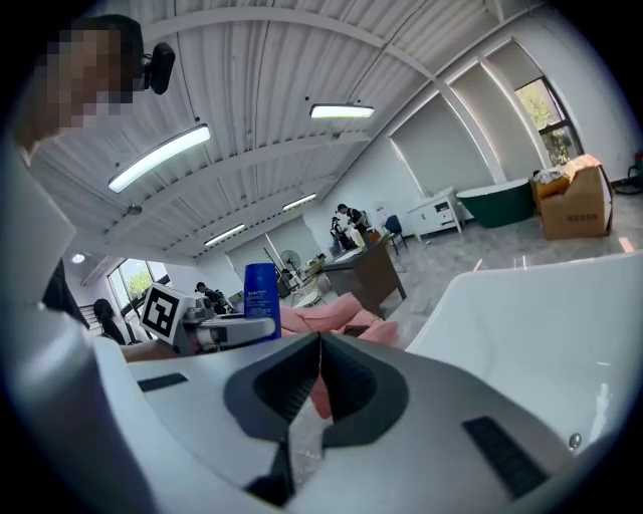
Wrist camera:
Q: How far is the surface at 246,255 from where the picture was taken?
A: 4.81 m
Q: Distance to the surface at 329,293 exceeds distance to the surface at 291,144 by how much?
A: 0.89 m
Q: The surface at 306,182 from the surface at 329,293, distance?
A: 3.50 m
